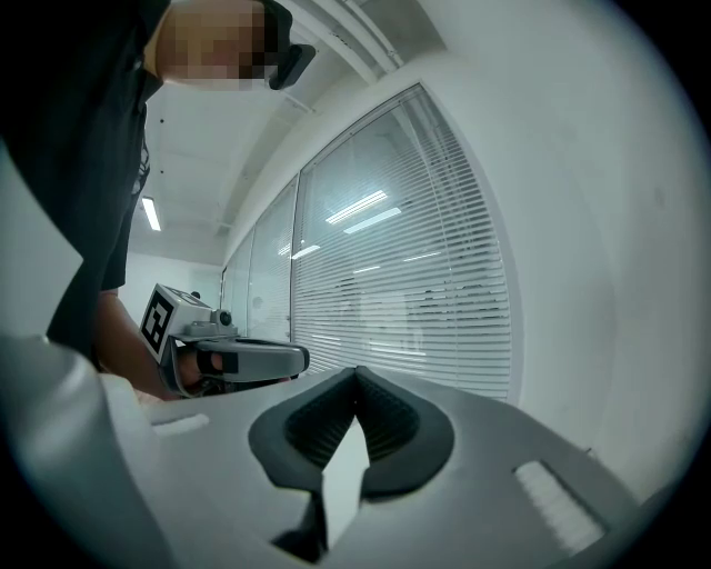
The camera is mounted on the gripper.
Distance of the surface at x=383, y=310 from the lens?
About 636 millimeters

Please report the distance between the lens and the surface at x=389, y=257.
About 651 millimeters

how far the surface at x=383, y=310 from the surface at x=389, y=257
About 210 millimeters

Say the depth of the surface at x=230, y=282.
About 2880 millimeters

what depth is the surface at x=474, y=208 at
About 457 millimeters

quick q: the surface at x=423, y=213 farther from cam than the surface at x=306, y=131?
No

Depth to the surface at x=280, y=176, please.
About 1625 millimeters

